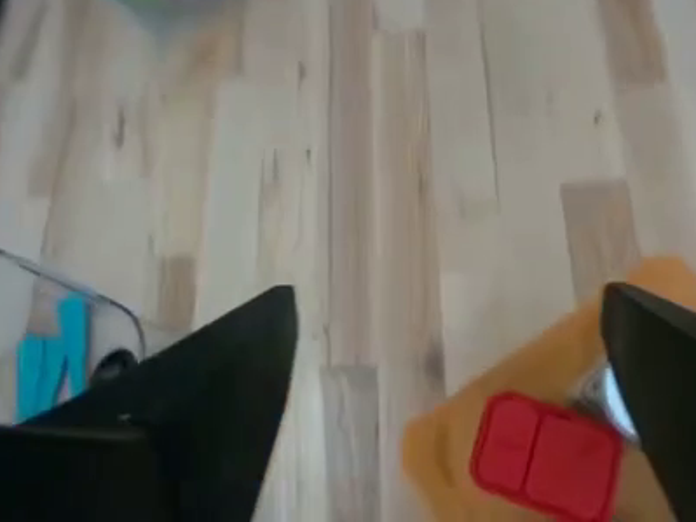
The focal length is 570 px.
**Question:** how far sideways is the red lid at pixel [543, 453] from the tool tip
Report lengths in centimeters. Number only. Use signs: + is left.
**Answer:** -5.3

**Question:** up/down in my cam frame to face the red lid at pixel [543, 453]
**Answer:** down

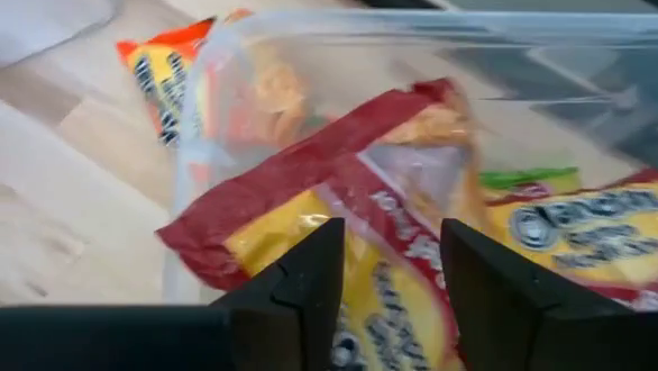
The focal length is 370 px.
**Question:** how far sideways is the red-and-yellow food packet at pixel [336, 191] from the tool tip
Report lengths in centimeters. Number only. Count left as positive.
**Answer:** 1.8

